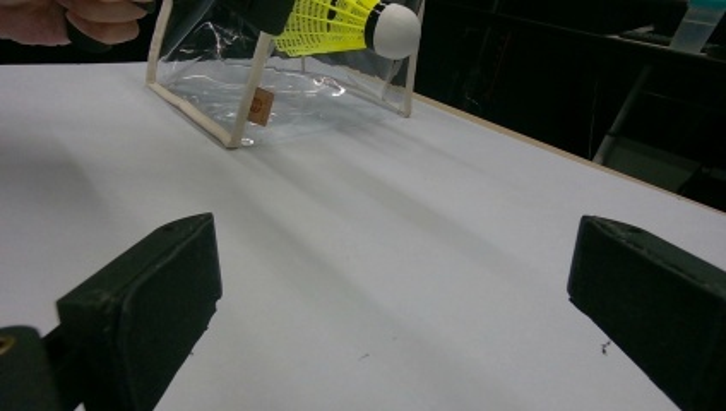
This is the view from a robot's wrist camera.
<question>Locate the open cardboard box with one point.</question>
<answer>There isn't an open cardboard box in this view.</answer>
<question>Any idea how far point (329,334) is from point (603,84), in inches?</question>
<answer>69.2 in.</answer>
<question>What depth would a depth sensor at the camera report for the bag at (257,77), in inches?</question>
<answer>12.8 in.</answer>
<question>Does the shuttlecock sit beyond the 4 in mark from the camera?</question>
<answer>Yep.</answer>
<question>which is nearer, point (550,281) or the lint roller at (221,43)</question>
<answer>No lint roller in view, so I can't say.</answer>
